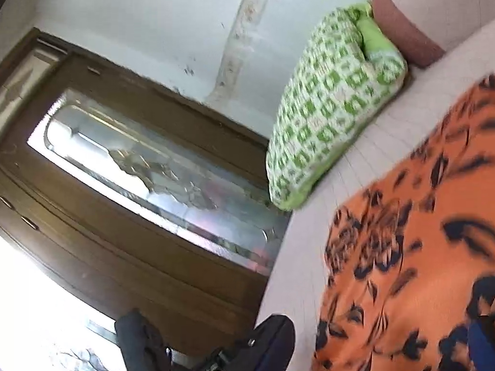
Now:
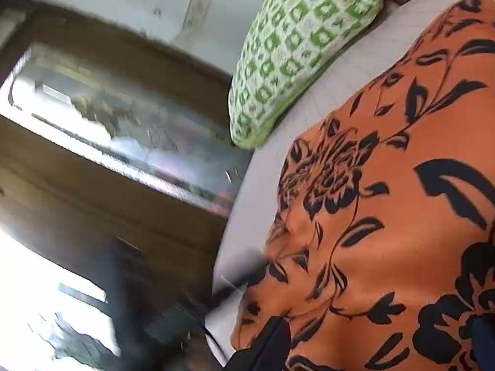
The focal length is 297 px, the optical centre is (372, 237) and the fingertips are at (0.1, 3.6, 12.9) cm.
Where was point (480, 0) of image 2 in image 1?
out of view
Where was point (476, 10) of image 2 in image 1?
[493, 88]
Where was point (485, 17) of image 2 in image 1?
out of view
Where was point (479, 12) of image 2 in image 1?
out of view
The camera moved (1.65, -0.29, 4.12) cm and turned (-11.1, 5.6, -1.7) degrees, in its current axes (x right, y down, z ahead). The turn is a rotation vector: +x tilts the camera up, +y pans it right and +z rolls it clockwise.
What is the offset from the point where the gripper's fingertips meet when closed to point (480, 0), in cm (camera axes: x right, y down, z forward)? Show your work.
In image 1: out of view, so can't triangulate
Depth by eye ≈ 16.7 cm
Right of the camera ≈ 8.6 cm
Down from the camera ≈ -18.8 cm
Offset = (right, down, depth) - fingertips = (8.6, -18.8, 16.7) - (0.1, 3.6, 12.9) = (8.5, -22.4, 3.8) cm
Between the fingers? no
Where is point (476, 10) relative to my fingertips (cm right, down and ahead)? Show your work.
In image 1: (493, 88)
Lens distortion: too large to triangulate
Depth by eye ≈ 16.5 cm
Right of the camera ≈ 7.9 cm
Down from the camera ≈ -17.3 cm
Offset = (right, down, depth) - fingertips = (7.9, -17.3, 16.5) - (0.1, 3.6, 12.9) = (7.8, -20.9, 3.6) cm
Between the fingers? no
